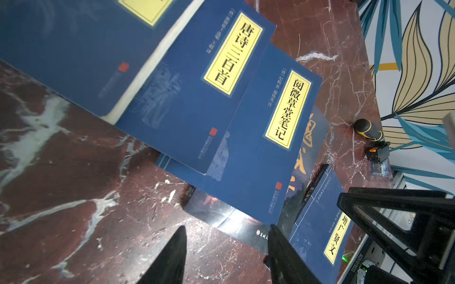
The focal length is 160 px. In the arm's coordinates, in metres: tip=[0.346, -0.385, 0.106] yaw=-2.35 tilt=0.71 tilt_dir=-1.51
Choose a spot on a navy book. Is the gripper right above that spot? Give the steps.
Navy book: at (247, 179)
Where the gripper would land: (190, 198)
Gap right in the picture ≈ 0.052 m
Gap up in the picture ≈ 0.017 m
Picture right, in the arm's axes = (cos(yaw), sin(yaw)) = (cos(-2.35), sin(-2.35)) = (-0.703, -0.711)
Picture up, in the arm's axes = (-sin(yaw), cos(yaw)) = (0.711, -0.703)
Move = gap right × picture right + gap up × picture up = 0.052 × (-0.703, -0.711) + 0.017 × (0.711, -0.703) = (-0.024, -0.049) m
Target = tip + move = (0.346, -0.385) + (-0.024, -0.049) = (0.322, -0.434) m
Length of the move = √((-0.024)² + (-0.049)²) = 0.055 m
Lined up (within 0.02 m)? 0.055 ≥ 0.02, so no
